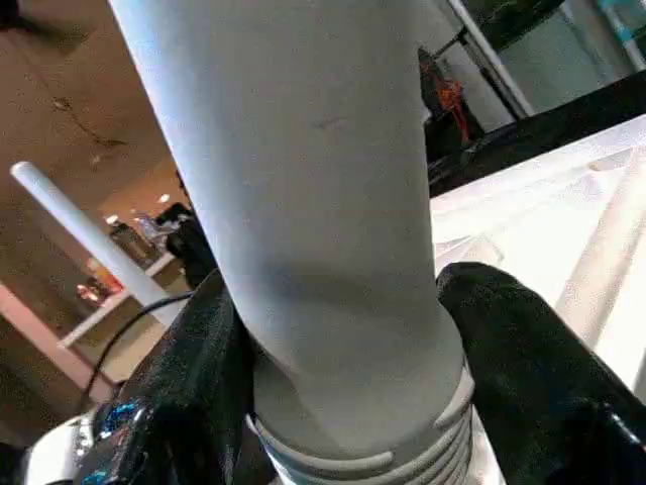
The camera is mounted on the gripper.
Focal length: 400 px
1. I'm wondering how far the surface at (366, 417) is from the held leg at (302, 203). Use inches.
1.8
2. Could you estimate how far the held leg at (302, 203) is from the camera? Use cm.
6.0
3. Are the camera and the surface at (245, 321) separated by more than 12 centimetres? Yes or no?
no
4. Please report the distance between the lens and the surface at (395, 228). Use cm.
6.5
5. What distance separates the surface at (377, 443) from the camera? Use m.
0.078
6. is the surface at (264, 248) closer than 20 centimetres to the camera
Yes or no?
yes
